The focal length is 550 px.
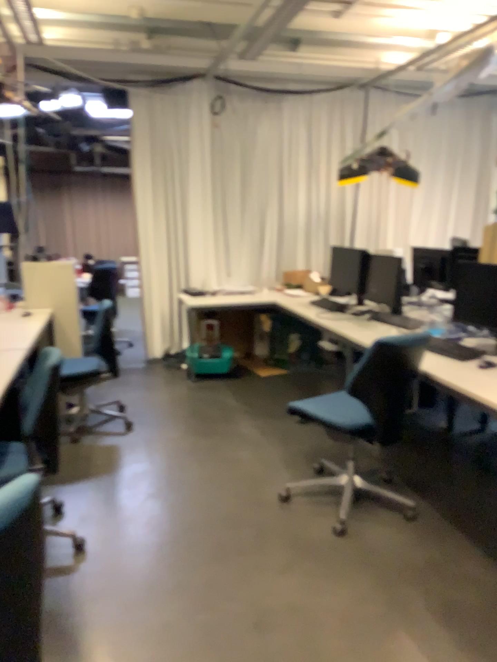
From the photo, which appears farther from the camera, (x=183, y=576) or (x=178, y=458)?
(x=178, y=458)

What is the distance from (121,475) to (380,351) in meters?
1.69

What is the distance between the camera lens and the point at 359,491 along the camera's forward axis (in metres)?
2.81

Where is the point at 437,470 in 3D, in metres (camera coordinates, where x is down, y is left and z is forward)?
(0.83, -1.10, 3.19)

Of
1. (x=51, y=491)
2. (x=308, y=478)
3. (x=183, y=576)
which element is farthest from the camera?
(x=308, y=478)

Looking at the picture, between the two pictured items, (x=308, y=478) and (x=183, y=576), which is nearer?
(x=183, y=576)

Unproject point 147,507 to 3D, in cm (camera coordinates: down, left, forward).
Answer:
(92, 53, 282)

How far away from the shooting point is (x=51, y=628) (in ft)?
6.49

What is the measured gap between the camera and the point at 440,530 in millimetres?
2607

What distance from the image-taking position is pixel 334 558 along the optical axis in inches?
93.9

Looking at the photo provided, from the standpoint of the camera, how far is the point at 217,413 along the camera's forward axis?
164 inches

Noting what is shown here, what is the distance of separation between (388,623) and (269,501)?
0.96m

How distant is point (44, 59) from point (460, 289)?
3816mm

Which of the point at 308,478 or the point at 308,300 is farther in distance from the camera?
the point at 308,300

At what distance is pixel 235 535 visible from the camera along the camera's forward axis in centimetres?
256

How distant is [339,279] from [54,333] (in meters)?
2.49

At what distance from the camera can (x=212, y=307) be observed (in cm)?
496

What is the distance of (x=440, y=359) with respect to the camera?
2.73 metres

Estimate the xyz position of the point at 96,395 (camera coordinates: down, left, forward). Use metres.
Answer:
(0.53, 1.23, 4.38)

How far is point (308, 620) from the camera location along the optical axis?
2021mm

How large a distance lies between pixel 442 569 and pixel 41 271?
149 inches

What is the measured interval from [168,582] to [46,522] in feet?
2.50

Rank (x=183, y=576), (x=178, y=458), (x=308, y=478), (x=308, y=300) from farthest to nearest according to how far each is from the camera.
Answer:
(x=308, y=300) > (x=178, y=458) > (x=308, y=478) > (x=183, y=576)
